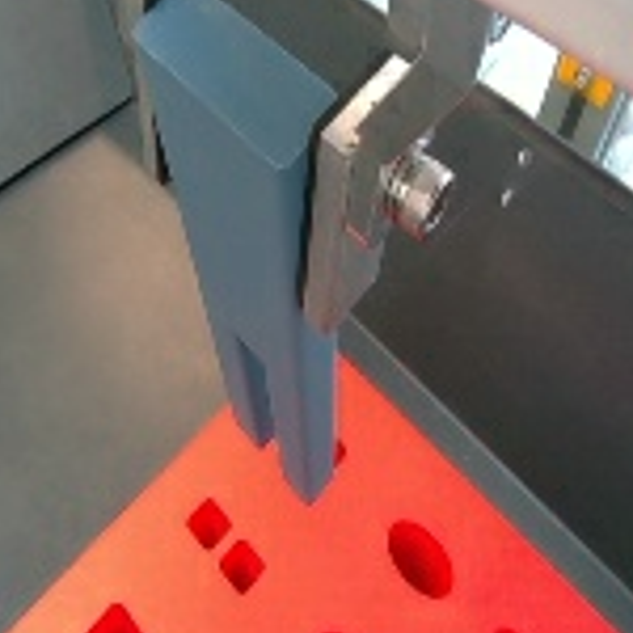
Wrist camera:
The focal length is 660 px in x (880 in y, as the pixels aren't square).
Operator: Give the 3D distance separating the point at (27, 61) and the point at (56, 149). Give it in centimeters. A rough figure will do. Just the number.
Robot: 6
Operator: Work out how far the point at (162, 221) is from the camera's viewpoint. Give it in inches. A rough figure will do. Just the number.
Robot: 20
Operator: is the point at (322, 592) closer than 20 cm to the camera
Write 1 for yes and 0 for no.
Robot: 0
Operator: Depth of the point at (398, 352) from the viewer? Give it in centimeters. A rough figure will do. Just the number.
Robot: 48
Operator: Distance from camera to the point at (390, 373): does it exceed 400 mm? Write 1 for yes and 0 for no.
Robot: 1
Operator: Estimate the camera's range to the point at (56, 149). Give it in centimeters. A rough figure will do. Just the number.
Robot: 53
